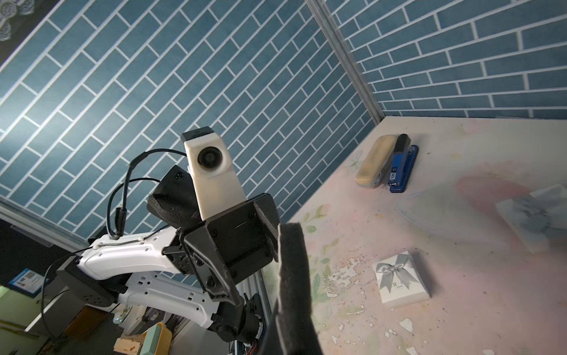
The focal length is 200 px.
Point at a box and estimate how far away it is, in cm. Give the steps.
Position in the image: (400, 282)
Opposite edges: (379, 289), (418, 274)
Apparent size = √((418 - 379)² + (289 - 274)²) = 42 px
True size ≈ 7.1 cm
Depth = focal length · true size / apparent size = 200 · 7.1 / 42 = 33.8 cm
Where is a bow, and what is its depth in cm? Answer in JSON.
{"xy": [384, 269], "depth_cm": 37.7}
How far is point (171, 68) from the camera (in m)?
0.568
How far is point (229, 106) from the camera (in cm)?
64.5
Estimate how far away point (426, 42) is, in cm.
47.9
